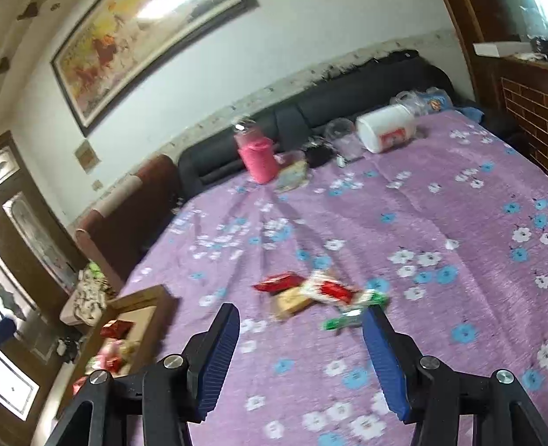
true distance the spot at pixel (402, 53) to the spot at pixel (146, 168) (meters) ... 1.90
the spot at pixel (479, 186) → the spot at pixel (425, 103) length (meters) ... 0.92
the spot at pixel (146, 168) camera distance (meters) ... 1.83
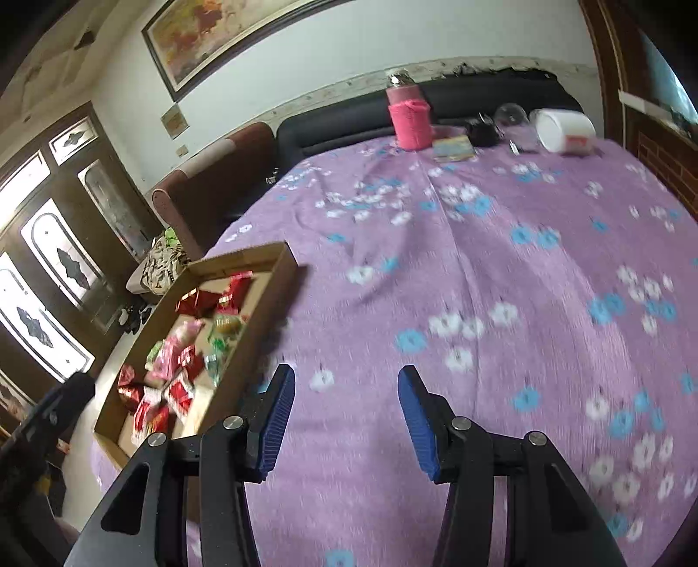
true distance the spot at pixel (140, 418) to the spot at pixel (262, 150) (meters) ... 1.81
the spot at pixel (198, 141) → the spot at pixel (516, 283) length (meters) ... 2.61
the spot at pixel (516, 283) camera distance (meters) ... 0.20
